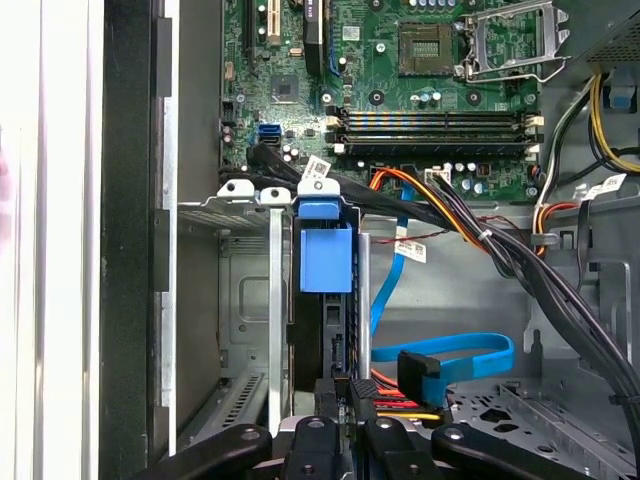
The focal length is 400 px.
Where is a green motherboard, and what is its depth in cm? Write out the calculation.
Position in the image: (387, 60)
Opposite edges: (223, 101), (537, 101)
Apparent span = 537 - 223 = 314 px
True span ≈ 24.3 cm
Depth = focal length · true span / apparent span = 400 · 24.3 / 314 = 31.0 cm
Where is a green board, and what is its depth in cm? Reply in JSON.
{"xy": [361, 29], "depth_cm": 30.9}
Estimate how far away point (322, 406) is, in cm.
13.6
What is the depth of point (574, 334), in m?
0.20
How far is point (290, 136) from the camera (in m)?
0.30
